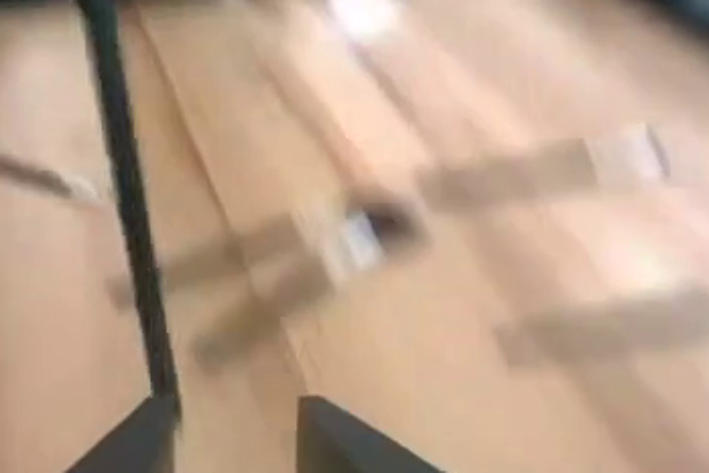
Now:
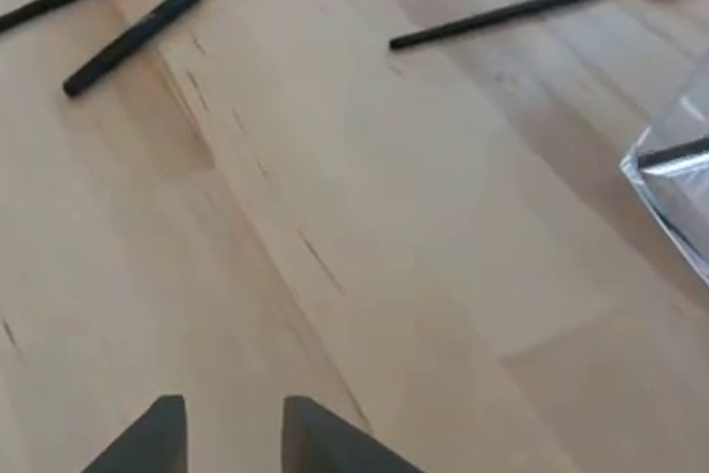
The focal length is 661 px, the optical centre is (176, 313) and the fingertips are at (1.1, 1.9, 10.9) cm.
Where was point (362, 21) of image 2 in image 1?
[480, 326]
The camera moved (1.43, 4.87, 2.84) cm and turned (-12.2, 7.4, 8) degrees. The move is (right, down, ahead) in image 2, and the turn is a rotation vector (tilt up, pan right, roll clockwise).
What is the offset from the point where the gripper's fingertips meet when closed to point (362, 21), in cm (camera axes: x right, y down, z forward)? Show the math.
Match in image 1: (480, 326)
Lens distortion: small
With the camera's turn undone = (480, 326) rotated by (12.2, -7.4, -8) degrees = (377, 151)
Parallax in y = 151 − 21 = 130 px
Pixels from centre = 151 − 313 = -162 px
Depth = (focal length × move down − pixels from centre × move ahead) ÷ parallax = (661 × 4.87 − (-162) × 2.84) ÷ 130 = (3219.07 − (-460.08)) ÷ 130 = 3679.15 ÷ 130 = 28.3 cm
Right of the camera = (x − centre x) × depth ÷ focal length = (362 − 176) × 28.3 ÷ 661 = 8.0 cm
Down from the camera = (y − centre y) × depth ÷ focal length = (21 − 313) × 28.3 ÷ 661 = -12.5 cm
Offset = (right, down, depth) − fingertips = (8.0, -12.5, 28.3) − (1.1, 1.9, 10.9) = (6.9, -14.4, 17.4) cm
Between the fingers? no
